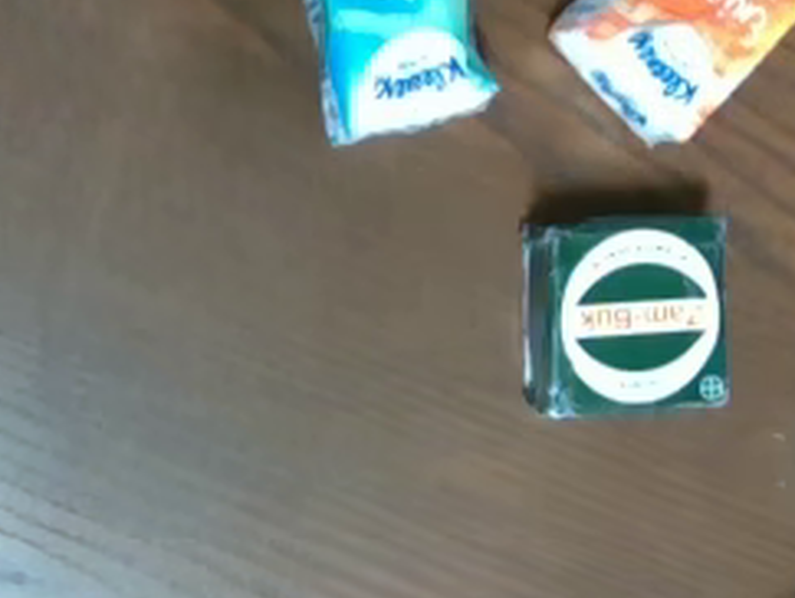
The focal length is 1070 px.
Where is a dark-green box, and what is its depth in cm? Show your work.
Location: (622, 274)
Endpoints: (528, 318), (725, 314)
Span in the image = √((725 − 528)² + (318 − 314)²) = 197 px
Real span ≈ 6.5 cm
Depth = focal length × real span ÷ span in the image = 1070 × 6.5 ÷ 197 = 35.3 cm
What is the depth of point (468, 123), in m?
0.355
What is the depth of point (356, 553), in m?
0.357
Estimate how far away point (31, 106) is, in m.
0.329
